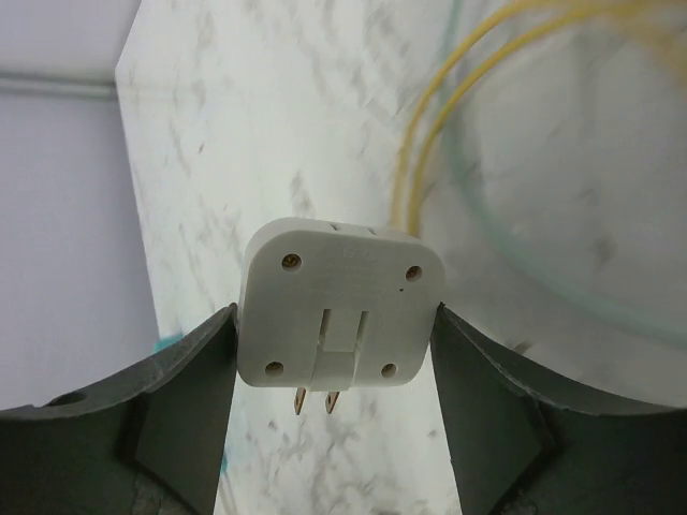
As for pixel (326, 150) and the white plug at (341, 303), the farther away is pixel (326, 150).
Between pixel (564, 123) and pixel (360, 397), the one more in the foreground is pixel (564, 123).
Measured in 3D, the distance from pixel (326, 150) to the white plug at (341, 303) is 11 centimetres.
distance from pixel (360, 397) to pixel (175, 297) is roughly 34 centimetres
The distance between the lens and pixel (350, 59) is 19 centimetres.
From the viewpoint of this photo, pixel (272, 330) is 13 centimetres away.
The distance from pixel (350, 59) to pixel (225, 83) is 14 centimetres.
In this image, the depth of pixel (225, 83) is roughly 29 centimetres.
